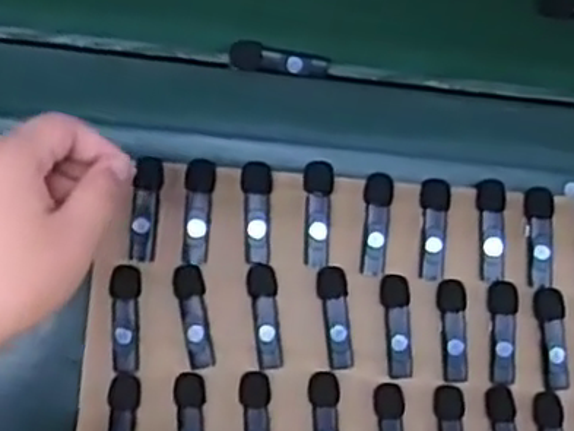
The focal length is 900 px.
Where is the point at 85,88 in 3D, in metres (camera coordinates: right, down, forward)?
(-0.132, -0.083, 0.599)

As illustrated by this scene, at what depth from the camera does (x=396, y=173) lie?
0.583 meters

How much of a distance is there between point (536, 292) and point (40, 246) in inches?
13.18

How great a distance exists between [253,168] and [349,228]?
7.3cm

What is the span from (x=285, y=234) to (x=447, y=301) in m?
0.112

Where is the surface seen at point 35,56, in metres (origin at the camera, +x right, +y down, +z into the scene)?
(-0.163, -0.104, 0.594)

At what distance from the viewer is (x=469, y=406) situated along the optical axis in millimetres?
570

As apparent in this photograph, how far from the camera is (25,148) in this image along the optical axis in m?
0.384

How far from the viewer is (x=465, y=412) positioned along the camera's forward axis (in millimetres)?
570

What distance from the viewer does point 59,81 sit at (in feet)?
1.960

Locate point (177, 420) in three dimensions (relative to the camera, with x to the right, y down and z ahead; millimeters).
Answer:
(-67, 126, 559)

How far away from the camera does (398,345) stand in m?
0.572

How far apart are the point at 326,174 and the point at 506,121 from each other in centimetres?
13.2

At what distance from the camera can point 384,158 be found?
23.00 inches

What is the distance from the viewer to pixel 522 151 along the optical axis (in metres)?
0.605

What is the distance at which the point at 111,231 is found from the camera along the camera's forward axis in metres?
0.570

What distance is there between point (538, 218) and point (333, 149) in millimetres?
141

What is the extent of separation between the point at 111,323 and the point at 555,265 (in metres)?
0.287
